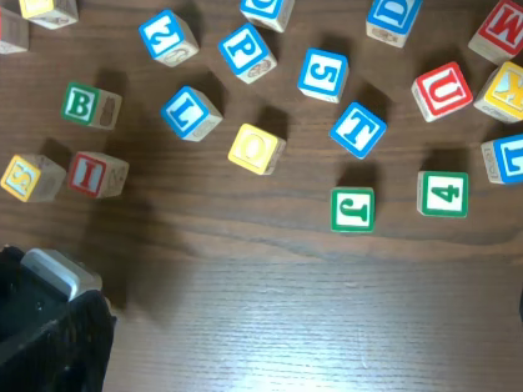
Q: In a mirrored, selfie-style preview of this shot, which way from the wooden cube @ column 49, row 9 is the yellow cube @ column 507, row 99: left or right?
A: left
Q: If the yellow cube @ column 507, row 99 tows the wooden cube @ column 49, row 9 behind it, which way is the pair heading in the image, right or left?
A: right
